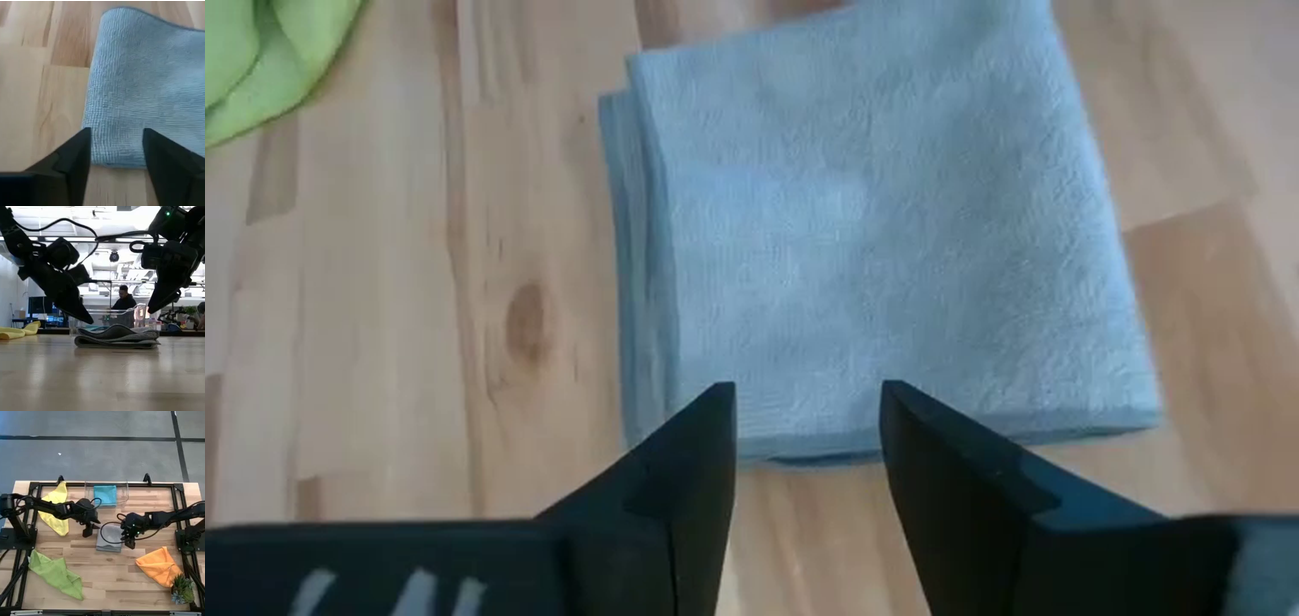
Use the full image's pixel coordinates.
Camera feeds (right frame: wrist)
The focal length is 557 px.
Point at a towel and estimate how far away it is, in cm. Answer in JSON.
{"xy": [874, 231], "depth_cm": 18.3}
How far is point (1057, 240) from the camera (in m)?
0.160
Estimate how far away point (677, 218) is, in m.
0.202
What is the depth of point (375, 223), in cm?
24.2
